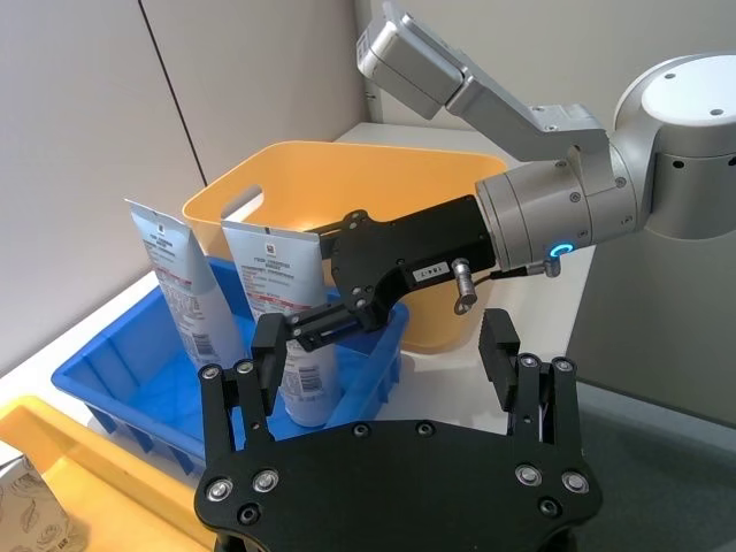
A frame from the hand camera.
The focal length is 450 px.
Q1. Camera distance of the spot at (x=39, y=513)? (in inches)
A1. about 11.1 inches

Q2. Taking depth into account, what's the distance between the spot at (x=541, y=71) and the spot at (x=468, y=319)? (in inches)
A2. about 21.9 inches

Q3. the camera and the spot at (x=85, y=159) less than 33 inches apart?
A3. yes

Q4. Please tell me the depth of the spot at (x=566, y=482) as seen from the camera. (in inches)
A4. about 4.2 inches

